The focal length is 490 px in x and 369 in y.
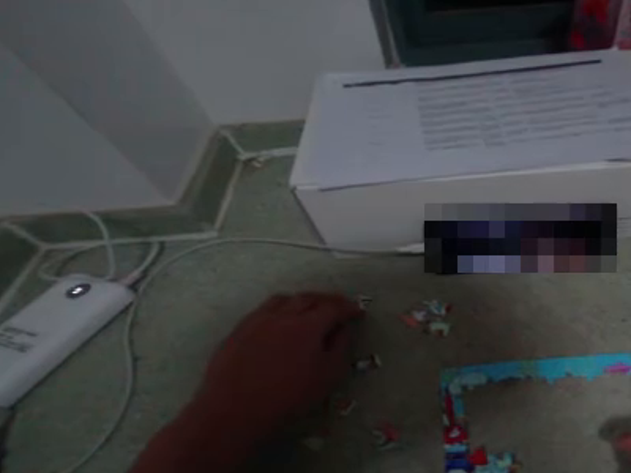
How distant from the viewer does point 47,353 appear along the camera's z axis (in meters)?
0.485

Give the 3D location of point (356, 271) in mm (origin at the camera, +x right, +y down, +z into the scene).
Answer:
(41, 44, 478)

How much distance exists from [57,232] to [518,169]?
49.6 centimetres

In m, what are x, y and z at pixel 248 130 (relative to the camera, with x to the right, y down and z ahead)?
(-0.071, -0.168, 0.662)

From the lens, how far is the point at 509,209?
394 millimetres

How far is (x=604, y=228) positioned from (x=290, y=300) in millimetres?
271

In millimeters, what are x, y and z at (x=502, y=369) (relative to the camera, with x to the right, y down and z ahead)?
(141, 136, 348)

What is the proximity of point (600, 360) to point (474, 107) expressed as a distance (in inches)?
12.02

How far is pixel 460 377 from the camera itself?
355 mm

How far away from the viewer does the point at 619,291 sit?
14.33 inches

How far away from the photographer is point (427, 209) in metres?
0.417

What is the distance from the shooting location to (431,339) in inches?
15.35

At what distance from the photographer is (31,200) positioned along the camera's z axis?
1.883 ft

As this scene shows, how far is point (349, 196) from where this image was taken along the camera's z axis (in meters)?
0.450

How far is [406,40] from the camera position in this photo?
23.86 inches
